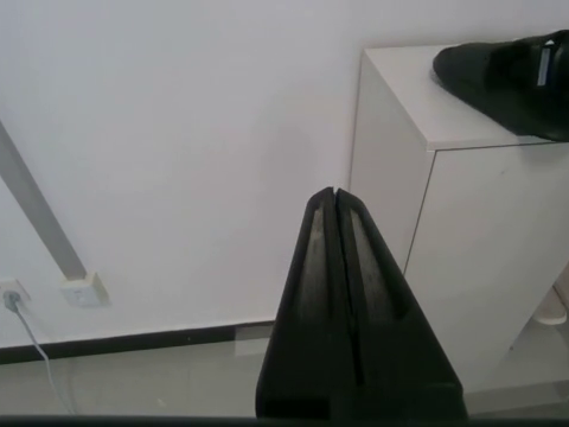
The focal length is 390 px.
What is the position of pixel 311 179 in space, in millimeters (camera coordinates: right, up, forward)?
(50, 62, 714)

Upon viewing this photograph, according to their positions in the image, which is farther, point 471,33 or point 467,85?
point 471,33

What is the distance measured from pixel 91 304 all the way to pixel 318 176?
57.4cm

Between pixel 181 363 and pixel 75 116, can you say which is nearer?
pixel 75 116

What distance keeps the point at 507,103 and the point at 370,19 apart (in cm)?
26.5

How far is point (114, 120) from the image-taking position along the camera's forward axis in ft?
2.002

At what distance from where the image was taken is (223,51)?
21.88 inches

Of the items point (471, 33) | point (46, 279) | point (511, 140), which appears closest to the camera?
point (511, 140)

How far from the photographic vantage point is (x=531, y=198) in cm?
40.0

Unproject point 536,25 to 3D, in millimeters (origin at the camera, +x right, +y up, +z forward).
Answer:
(377, 281, 563)

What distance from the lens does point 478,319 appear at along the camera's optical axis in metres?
0.568

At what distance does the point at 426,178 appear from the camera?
369 mm

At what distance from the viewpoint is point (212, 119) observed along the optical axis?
2.038 ft

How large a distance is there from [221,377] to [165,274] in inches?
12.39

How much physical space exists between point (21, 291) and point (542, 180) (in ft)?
3.174

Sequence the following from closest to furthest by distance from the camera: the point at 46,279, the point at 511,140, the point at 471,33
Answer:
the point at 511,140 → the point at 471,33 → the point at 46,279

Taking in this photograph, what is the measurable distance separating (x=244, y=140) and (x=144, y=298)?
1.560 ft

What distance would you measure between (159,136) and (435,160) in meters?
0.446

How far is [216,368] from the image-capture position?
984 mm

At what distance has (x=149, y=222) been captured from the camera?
0.750m

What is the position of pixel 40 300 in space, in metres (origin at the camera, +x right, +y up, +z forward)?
(-0.535, -0.192, 0.877)

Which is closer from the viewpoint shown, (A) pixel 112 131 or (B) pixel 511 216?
(B) pixel 511 216

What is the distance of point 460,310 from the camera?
0.539 meters
